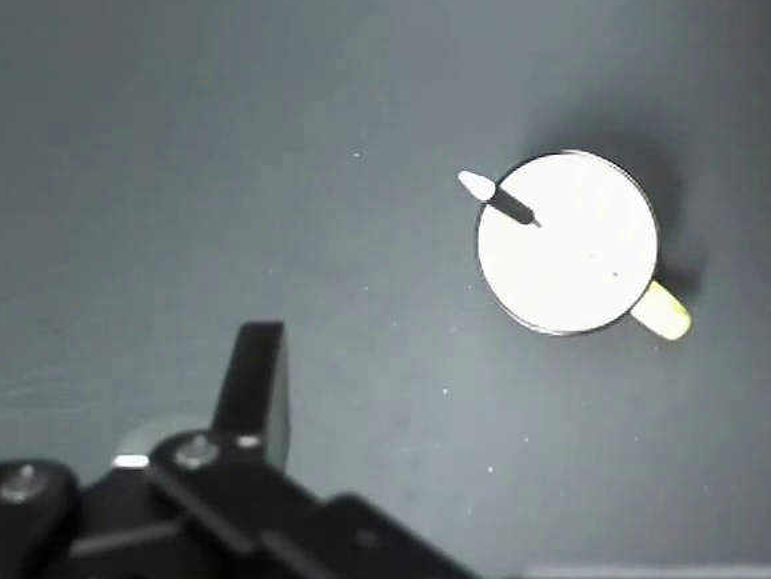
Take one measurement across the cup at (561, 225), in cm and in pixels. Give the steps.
Physical size ≈ 9.5 cm
Edge pixels: (538, 156), (597, 328)
Size in the image = √((597 − 538)² + (328 − 156)²) = 182 px
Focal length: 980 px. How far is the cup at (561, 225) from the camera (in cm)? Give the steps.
Distance from the camera = focal length × physical size ÷ size in the image = 980 × 9.5 ÷ 182 = 51.2 cm
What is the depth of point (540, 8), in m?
0.59
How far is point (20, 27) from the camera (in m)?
0.67
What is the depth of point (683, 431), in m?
0.59
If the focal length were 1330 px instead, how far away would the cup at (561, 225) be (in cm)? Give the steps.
Distance from the camera = focal length × physical size ÷ size in the image = 1330 × 9.5 ÷ 182 = 69.4 cm
